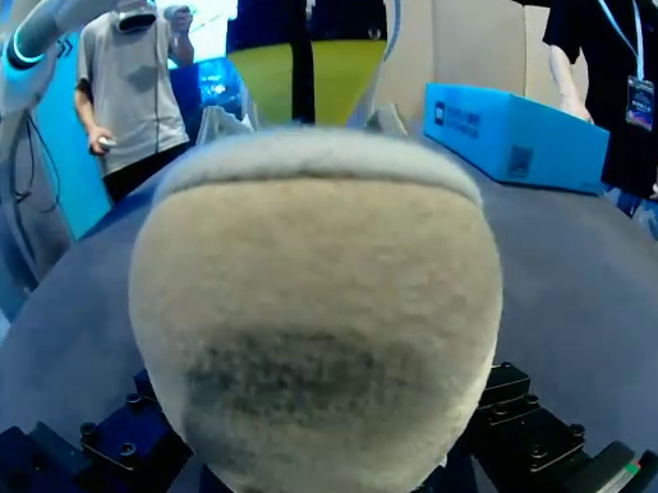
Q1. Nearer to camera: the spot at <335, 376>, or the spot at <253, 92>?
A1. spot at <335, 376>

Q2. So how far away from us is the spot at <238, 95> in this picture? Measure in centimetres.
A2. 187.4

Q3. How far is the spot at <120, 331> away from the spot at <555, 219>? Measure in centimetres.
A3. 47.0

